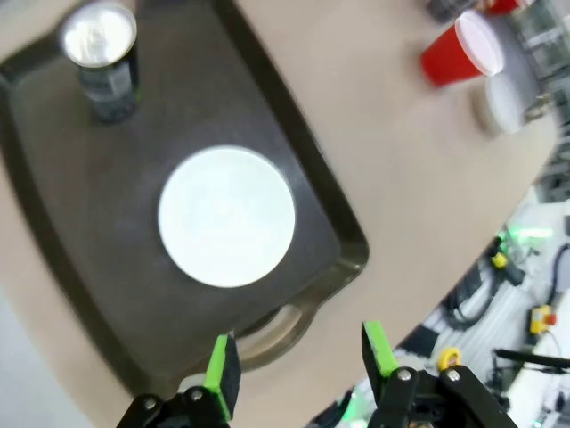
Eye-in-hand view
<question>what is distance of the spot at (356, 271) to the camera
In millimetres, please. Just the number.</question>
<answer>336</answer>
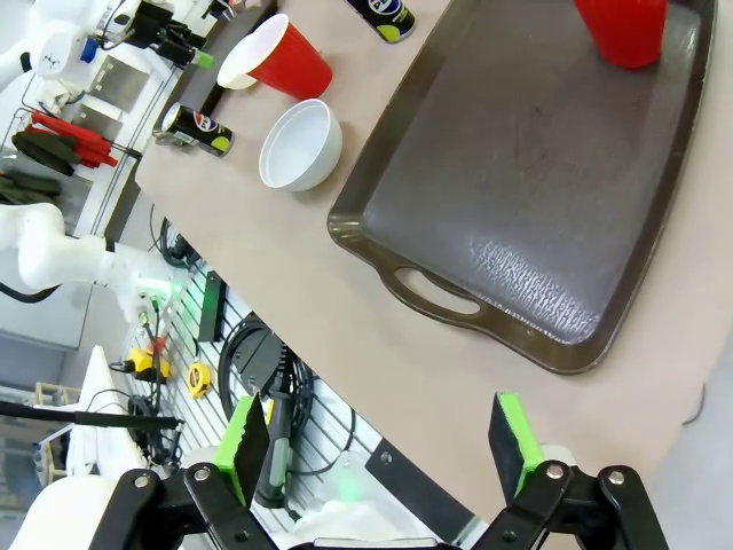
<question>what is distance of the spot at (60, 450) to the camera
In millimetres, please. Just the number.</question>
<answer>2080</answer>
